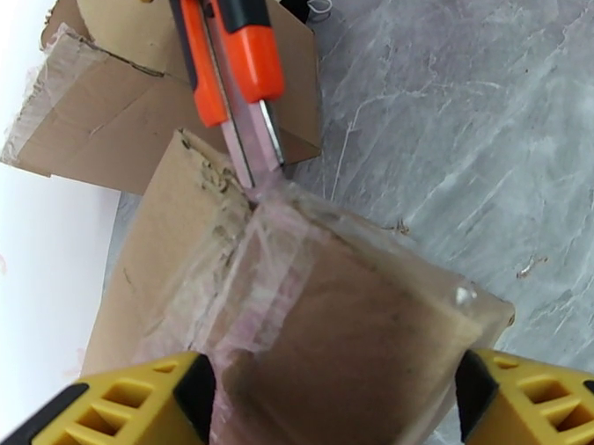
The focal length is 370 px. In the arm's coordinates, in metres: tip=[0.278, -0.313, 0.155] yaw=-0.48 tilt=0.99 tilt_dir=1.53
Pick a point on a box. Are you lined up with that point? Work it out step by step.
Box: at (347, 317)
Where the gripper would land if it went straight down: (346, 370)
Gap right in the image ≈ 0.004 m
Gap up in the image ≈ 0.014 m
Image right, in the arm's axes = (cos(yaw), sin(yaw)) = (cos(-0.48), sin(-0.48)) = (0.887, -0.462)
Image up, in the arm's axes = (-sin(yaw), cos(yaw)) = (0.462, 0.887)
Move = gap right · image right + gap up · image up = 0.004 · (0.887, -0.462) + 0.014 · (0.462, 0.887) = (0.010, 0.011) m
New position = tip + move = (0.278, -0.313) + (0.010, 0.011) = (0.288, -0.302) m
Length of the move = √(0.010² + 0.011²) = 0.015 m
Lined up (within 0.02 m)? 0.015 < 0.02, so yes
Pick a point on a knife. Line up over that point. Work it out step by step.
Knife: at (256, 64)
Where the gripper would land if it went straight down: (346, 370)
Gap right in the image ≈ -0.004 m
Gap up in the image ≈ 0.075 m
Image right, in the arm's axes = (cos(yaw), sin(yaw)) = (cos(-0.48), sin(-0.48)) = (0.887, -0.462)
Image up, in the arm's axes = (-sin(yaw), cos(yaw)) = (0.462, 0.887)
Move = gap right · image right + gap up · image up = -0.004 · (0.887, -0.462) + 0.075 · (0.462, 0.887) = (0.031, 0.068) m
New position = tip + move = (0.278, -0.313) + (0.031, 0.068) = (0.309, -0.245) m
Length of the move = √(0.031² + 0.068²) = 0.075 m
Lined up to begin with (within 0.02 m)? 0.075 ≥ 0.02, so no
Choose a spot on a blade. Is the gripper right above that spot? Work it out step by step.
Blade: at (255, 145)
Where the gripper would land if it went straight down: (346, 370)
Gap right in the image ≈ -0.014 m
Gap up in the image ≈ 0.060 m
Image right, in the arm's axes = (cos(yaw), sin(yaw)) = (cos(-0.48), sin(-0.48)) = (0.887, -0.462)
Image up, in the arm's axes = (-sin(yaw), cos(yaw)) = (0.462, 0.887)
Move = gap right · image right + gap up · image up = -0.014 · (0.887, -0.462) + 0.060 · (0.462, 0.887) = (0.015, 0.060) m
New position = tip + move = (0.278, -0.313) + (0.015, 0.060) = (0.293, -0.253) m
Length of the move = √(0.015² + 0.060²) = 0.062 m
Lined up (within 0.02 m)? 0.062 ≥ 0.02, so no
